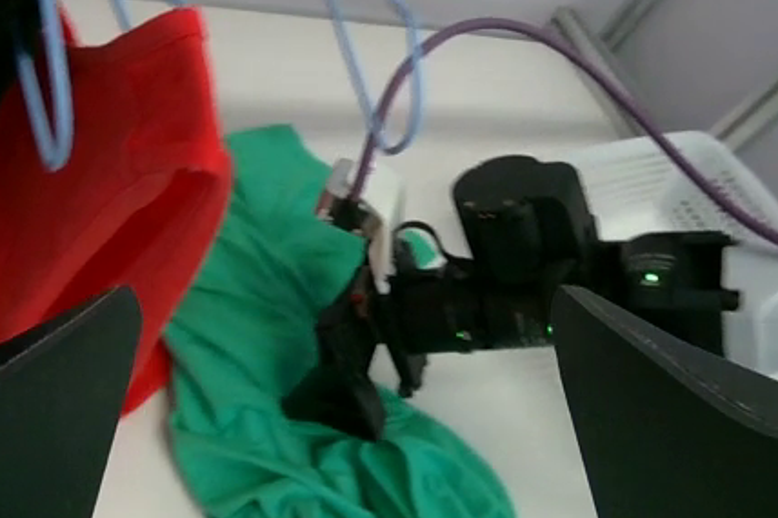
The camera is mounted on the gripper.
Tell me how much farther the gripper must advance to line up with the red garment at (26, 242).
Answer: ~12.7 cm
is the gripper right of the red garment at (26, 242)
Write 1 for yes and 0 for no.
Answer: 1
